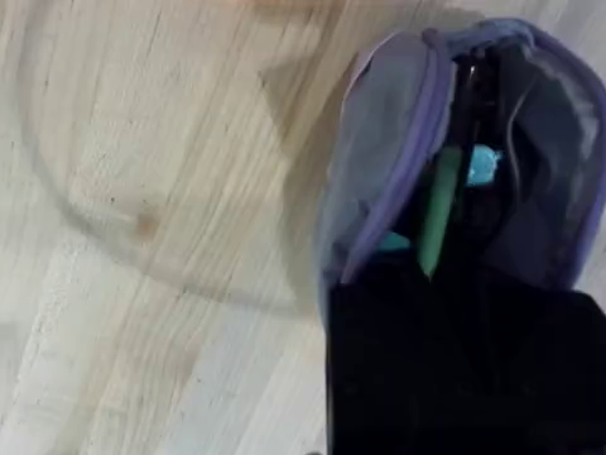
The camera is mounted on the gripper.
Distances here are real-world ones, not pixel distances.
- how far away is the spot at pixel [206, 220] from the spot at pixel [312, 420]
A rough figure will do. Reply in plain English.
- Best guess: 15 cm.
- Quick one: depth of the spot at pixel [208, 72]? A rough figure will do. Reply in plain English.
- The camera is 22 cm from the spot at pixel [208, 72].
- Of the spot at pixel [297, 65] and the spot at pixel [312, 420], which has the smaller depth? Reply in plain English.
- Looks like the spot at pixel [297, 65].
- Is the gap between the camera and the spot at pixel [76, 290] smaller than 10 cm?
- nope
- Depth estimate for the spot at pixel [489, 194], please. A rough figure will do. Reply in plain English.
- The spot at pixel [489, 194] sits about 20 cm away.
